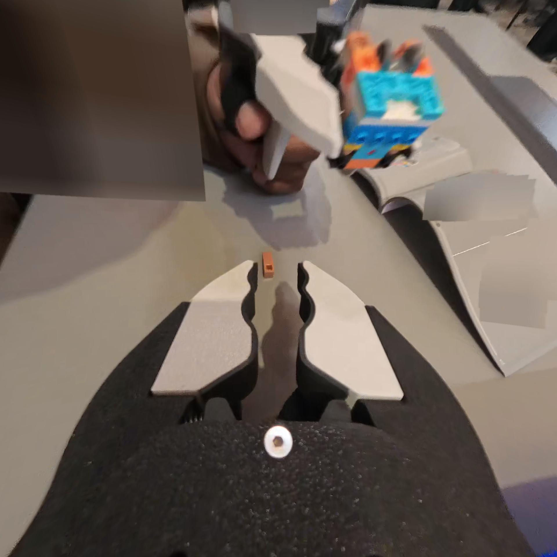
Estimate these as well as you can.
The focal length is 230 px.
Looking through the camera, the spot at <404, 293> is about 20 centimeters away.
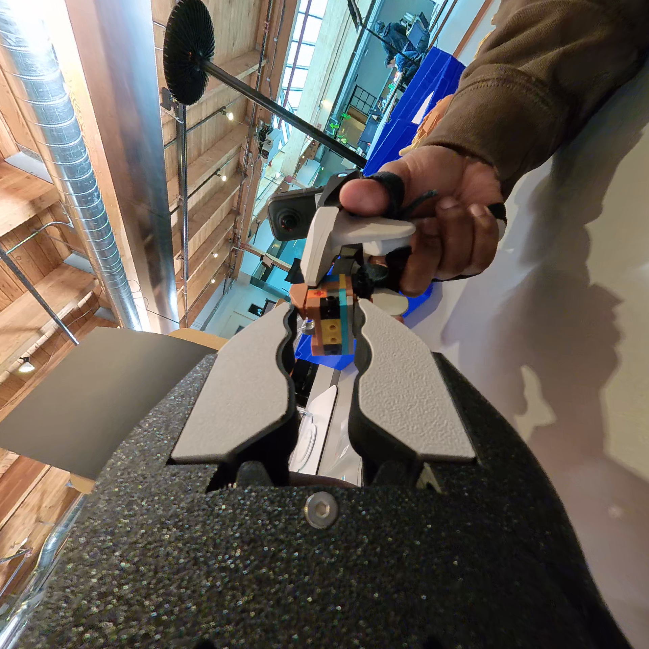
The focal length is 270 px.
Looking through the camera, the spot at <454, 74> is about 67 centimeters away.
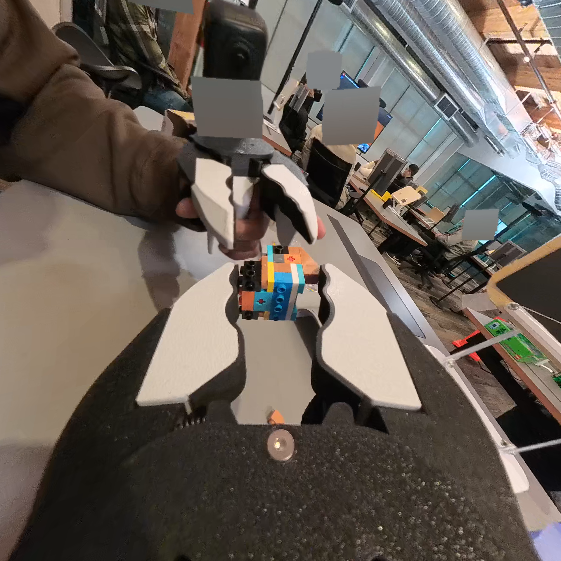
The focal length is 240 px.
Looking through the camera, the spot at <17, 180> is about 26 centimeters away.
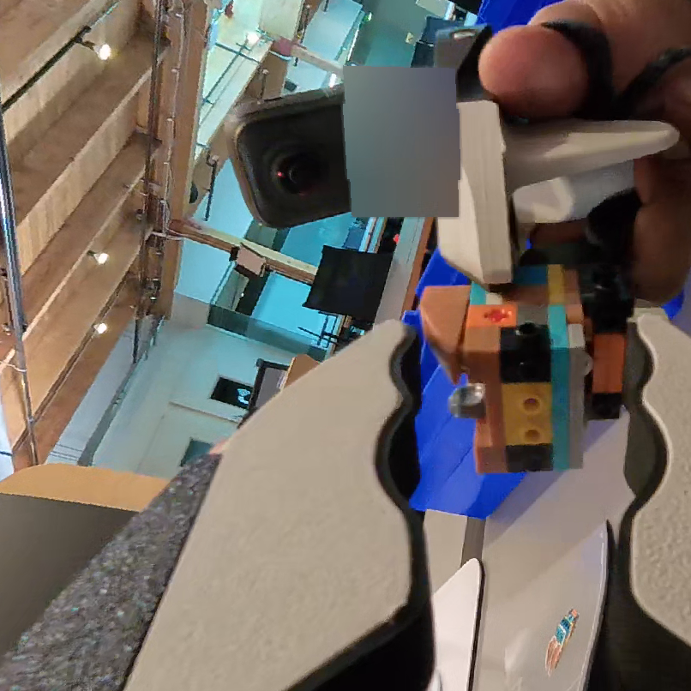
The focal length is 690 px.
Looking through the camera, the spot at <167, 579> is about 8 centimeters away.
